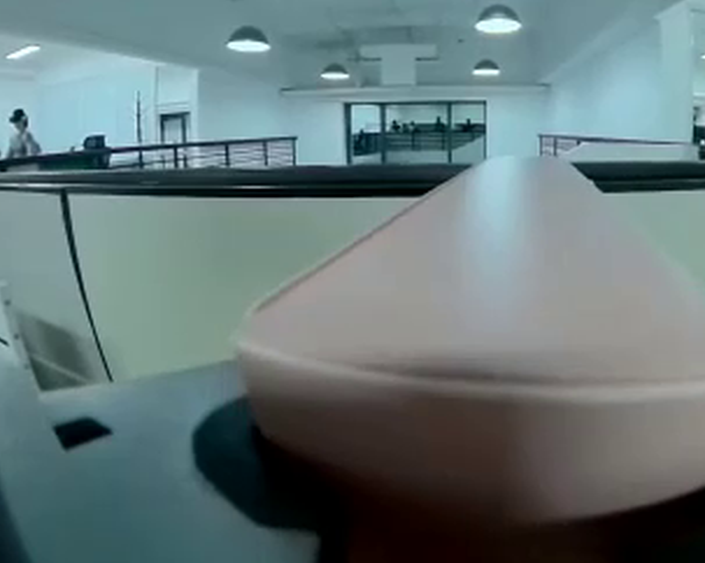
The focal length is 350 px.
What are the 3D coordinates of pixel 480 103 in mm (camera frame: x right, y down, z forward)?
(2130, -3135, 5433)

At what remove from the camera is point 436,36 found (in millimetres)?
5210

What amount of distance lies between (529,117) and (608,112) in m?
2.343

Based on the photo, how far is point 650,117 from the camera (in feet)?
7.235

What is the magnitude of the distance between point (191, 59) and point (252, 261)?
6.092 meters

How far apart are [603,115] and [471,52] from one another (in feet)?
9.950

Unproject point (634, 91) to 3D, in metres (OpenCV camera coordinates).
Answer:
(2.756, -1.818, 2.376)

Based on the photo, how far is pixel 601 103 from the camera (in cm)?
321.0

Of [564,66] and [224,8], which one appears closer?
[564,66]

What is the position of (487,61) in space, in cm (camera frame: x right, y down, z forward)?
(215.2, -382.4, 503.5)

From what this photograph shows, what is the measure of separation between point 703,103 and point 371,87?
18.197 ft

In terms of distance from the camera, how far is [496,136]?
5.573m

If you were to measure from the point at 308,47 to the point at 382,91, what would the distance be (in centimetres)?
169.7

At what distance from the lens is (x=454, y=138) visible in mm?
5867

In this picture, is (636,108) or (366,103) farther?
(366,103)

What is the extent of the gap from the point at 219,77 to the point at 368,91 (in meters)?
2.681

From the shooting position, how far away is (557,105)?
483.1 cm

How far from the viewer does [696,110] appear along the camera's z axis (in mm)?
1986

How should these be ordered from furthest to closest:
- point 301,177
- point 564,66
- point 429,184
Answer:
1. point 564,66
2. point 301,177
3. point 429,184

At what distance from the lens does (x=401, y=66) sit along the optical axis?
557.7cm

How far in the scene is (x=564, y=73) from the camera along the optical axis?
13.595ft

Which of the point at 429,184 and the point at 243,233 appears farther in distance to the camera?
the point at 243,233

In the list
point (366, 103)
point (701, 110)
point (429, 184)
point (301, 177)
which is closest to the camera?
point (429, 184)
